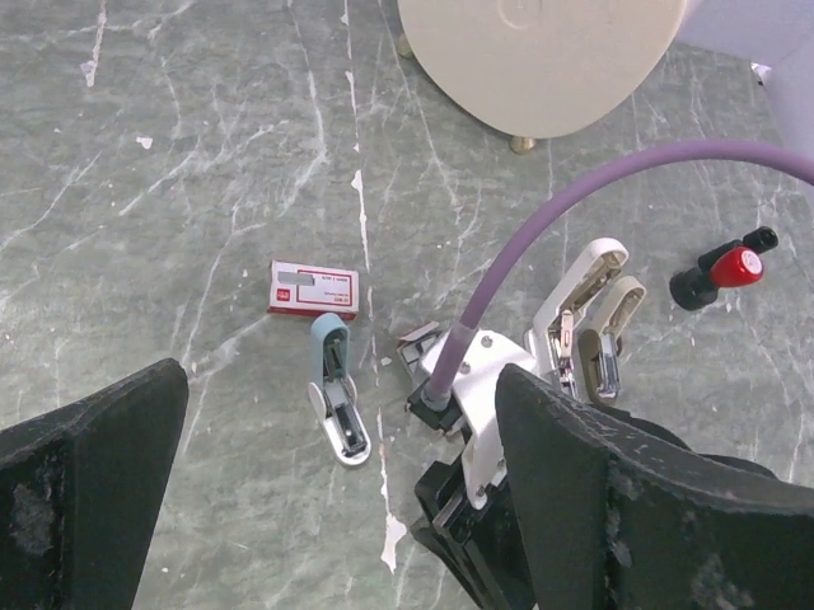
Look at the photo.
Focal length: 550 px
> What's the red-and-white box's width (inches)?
1.6
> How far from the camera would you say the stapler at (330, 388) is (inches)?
15.4
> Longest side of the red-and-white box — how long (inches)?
2.6
